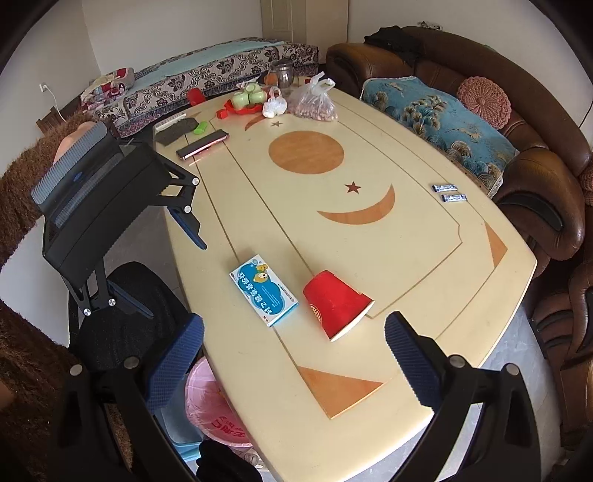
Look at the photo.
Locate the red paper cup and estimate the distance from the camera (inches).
(335,304), 11.8 inches
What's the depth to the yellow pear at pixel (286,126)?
There isn't a yellow pear in this view.
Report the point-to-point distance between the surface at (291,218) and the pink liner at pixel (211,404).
approximately 21.9 inches
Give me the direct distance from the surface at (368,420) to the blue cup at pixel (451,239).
I'd need a view that shows the blue cup, and this one doesn't.
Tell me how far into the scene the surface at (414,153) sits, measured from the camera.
approximately 22.0 inches
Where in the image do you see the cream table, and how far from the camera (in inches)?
(408,260), 15.3 inches
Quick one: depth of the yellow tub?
The camera can't see the yellow tub from here.
